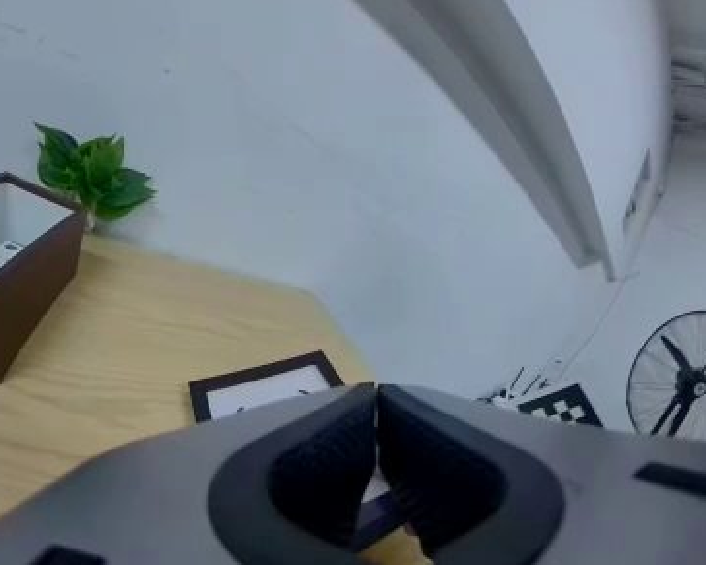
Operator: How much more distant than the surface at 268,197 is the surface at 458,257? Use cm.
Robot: 38 cm
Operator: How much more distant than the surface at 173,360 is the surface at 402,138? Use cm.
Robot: 31 cm
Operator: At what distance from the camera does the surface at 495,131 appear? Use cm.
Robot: 76 cm
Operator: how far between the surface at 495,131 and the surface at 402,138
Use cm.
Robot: 37 cm
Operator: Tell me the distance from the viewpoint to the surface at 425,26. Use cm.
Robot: 51 cm
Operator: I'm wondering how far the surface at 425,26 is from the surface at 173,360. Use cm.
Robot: 81 cm
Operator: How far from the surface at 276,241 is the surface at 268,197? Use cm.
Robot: 10 cm
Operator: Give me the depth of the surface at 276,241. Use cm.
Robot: 61 cm
